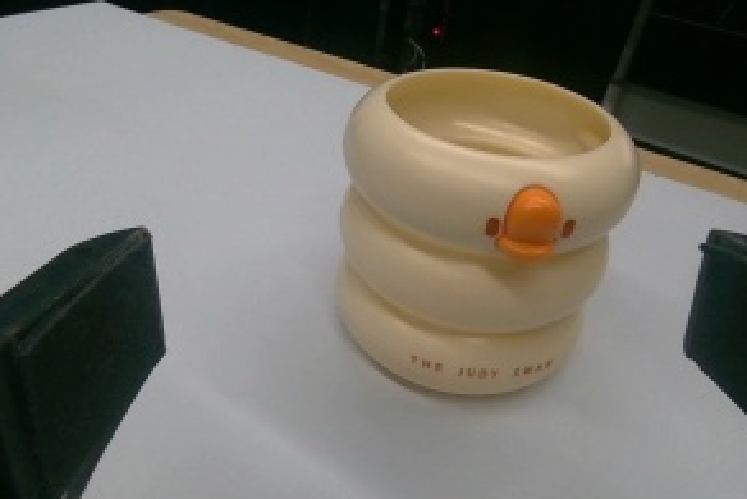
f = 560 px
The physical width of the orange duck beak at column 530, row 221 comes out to 2.1 cm.
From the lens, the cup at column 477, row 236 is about 16.3 cm away.
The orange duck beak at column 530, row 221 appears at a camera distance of 15.6 cm.
